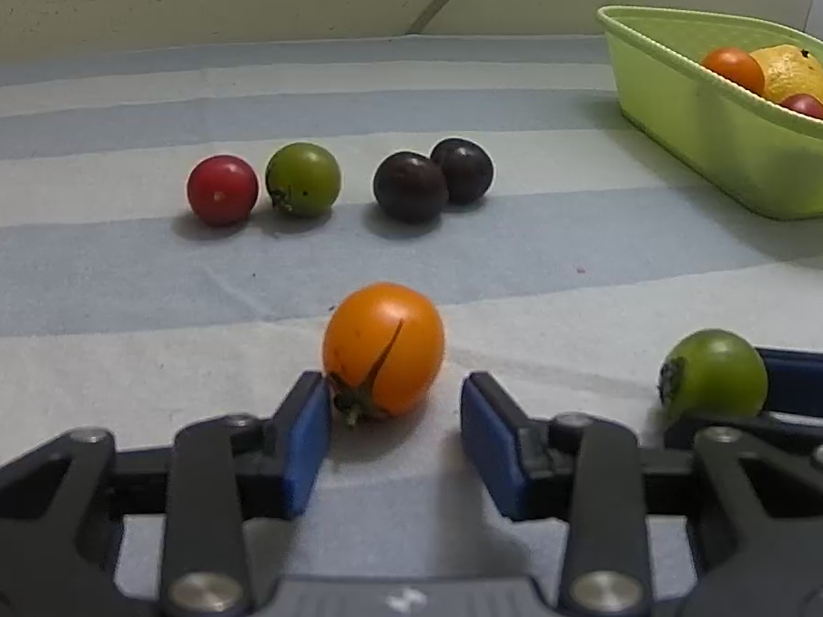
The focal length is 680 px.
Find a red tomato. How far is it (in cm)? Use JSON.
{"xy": [224, 184], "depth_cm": 22.8}
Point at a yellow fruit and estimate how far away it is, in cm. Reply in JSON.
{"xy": [790, 73], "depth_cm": 27.7}
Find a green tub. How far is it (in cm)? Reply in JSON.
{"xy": [786, 163], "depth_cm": 24.8}
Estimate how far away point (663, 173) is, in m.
0.301
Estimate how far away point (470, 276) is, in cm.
22.3
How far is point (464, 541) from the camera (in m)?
0.140
